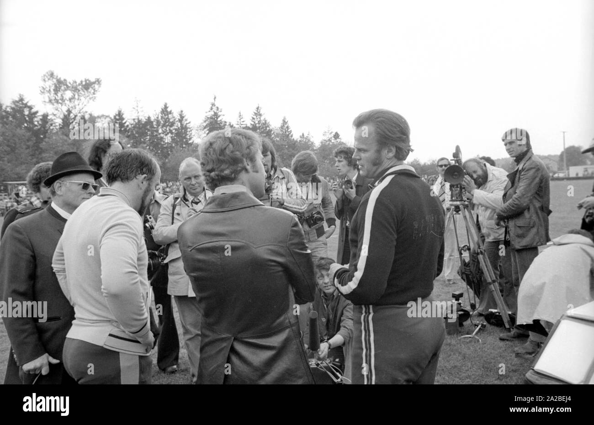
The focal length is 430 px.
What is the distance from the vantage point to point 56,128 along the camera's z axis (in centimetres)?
1455

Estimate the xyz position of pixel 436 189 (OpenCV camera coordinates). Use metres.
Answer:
(2.02, -0.33, 6.27)

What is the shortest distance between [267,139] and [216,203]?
221 cm

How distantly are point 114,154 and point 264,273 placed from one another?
1.02m

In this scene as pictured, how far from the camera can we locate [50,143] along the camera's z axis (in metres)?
12.8

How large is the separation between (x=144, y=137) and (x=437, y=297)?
32.4m

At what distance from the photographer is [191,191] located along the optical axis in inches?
144

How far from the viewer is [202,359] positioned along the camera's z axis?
1867mm

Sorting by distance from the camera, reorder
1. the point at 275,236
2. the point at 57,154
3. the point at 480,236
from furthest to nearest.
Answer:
the point at 57,154, the point at 480,236, the point at 275,236

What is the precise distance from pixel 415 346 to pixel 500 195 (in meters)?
3.63

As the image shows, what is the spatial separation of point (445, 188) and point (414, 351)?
14.7 feet

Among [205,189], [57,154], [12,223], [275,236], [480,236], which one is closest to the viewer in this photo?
[275,236]

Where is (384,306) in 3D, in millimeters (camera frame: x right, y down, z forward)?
(372, 404, 1843)

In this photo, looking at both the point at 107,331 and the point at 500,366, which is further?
the point at 500,366

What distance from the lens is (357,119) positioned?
196cm

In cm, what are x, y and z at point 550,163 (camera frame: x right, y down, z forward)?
(249, -48, 423)

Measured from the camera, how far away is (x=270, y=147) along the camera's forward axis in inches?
151

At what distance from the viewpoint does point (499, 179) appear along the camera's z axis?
5.15 metres

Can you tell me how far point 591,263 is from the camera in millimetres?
2674

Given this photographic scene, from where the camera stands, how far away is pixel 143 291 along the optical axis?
6.59ft

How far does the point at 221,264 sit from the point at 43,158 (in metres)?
11.0

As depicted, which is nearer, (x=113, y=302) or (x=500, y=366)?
(x=113, y=302)

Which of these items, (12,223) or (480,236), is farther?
(480,236)
